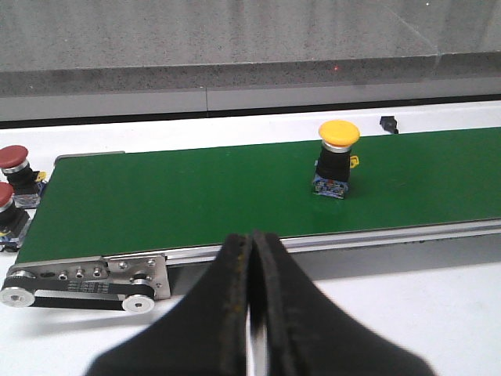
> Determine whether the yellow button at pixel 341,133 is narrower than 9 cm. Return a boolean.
True
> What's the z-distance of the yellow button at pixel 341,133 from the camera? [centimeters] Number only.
35.6
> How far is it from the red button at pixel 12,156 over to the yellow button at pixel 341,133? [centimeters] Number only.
36.3
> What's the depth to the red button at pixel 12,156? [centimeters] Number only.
43.8
